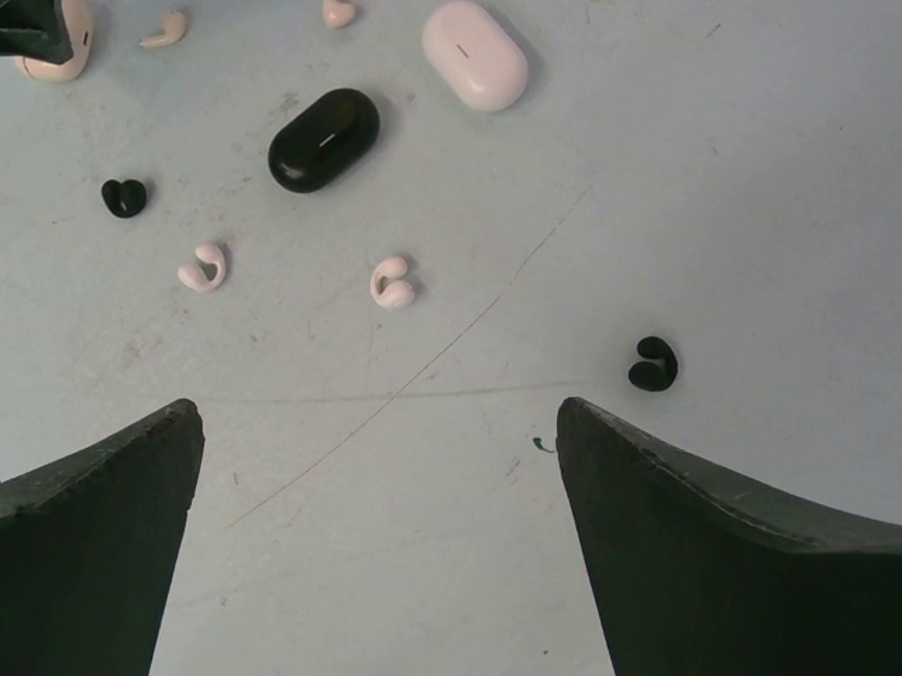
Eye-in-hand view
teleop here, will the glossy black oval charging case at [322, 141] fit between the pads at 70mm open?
yes
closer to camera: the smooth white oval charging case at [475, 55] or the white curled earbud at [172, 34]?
In the depth comparison of the smooth white oval charging case at [475, 55] and the white curled earbud at [172, 34], the closer one is the smooth white oval charging case.
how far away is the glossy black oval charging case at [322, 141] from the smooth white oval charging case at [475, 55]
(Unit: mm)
The smooth white oval charging case at [475, 55] and the glossy black oval charging case at [322, 141] sit about 92mm from each other.
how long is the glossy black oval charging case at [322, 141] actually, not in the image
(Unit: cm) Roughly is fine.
Taking its longest dimension, the glossy black oval charging case at [322, 141] measures about 7cm.
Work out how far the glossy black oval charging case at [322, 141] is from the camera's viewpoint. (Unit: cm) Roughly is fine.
Looking through the camera, the glossy black oval charging case at [322, 141] is about 32cm away.
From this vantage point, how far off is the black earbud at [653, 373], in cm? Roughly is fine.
Seen from the camera, the black earbud at [653, 373] lies at a depth of 29cm.
